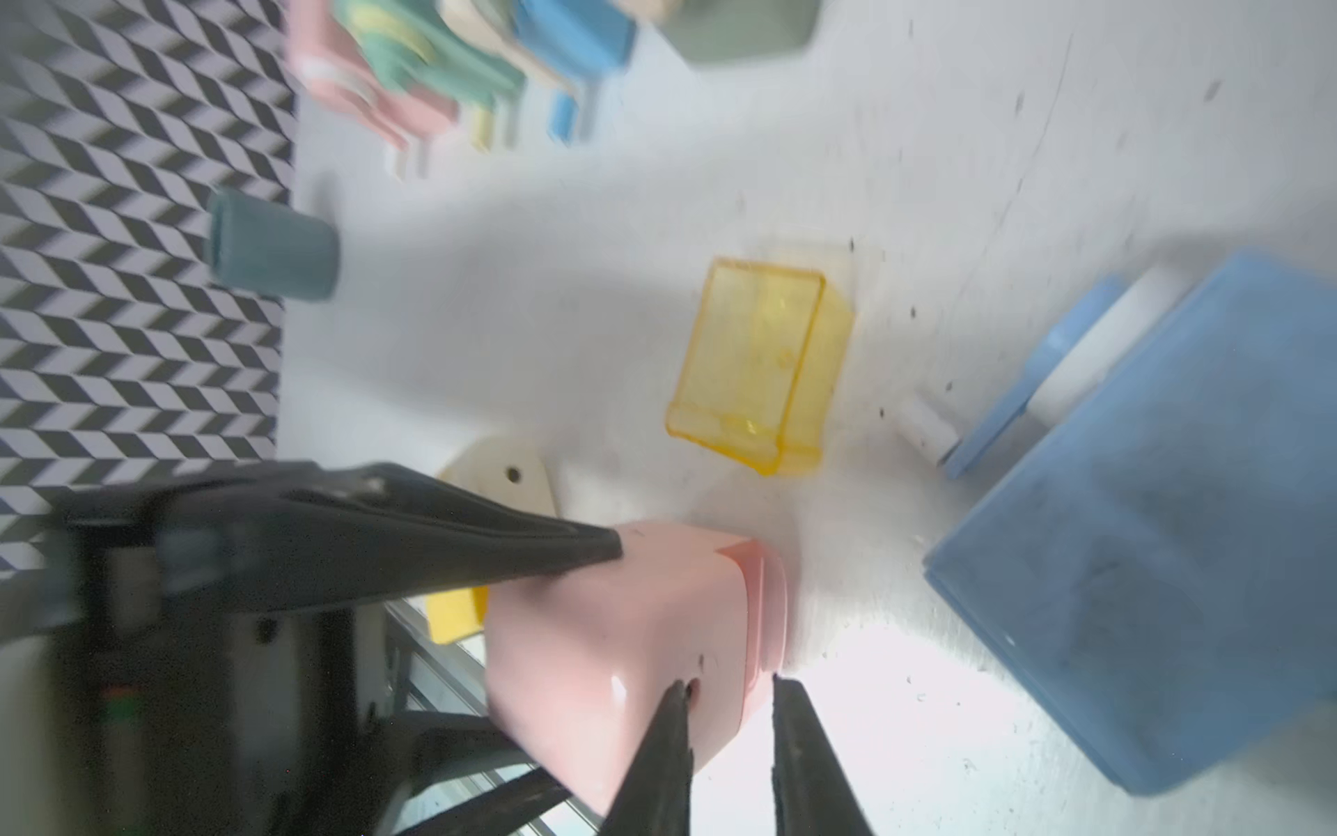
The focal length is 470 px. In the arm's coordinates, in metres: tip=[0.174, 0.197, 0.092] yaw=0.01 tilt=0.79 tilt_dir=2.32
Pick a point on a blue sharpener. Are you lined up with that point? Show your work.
Blue sharpener: pixel (1158, 542)
Going straight down, the gripper lands at: (833, 612)
Gap right in the image: about 0.071 m
Gap up in the image: about 0.032 m
Image right, in the arm's axes = (cos(yaw), sin(yaw)) = (cos(0.01), sin(0.01)) = (1.000, 0.010)
Image up, in the arm's axes = (-sin(yaw), cos(yaw)) = (-0.010, 1.000)
Move = gap right * image right + gap up * image up = 0.071 * (1.000, 0.010) + 0.032 * (-0.010, 1.000) = (0.071, 0.033) m
New position = tip + move = (0.174, 0.197) + (0.071, 0.033) = (0.245, 0.230) m
Distance to move = sqrt(0.071^2 + 0.033^2) = 0.078 m
Lined up (within 0.02 m)? 0.078 >= 0.02, so no
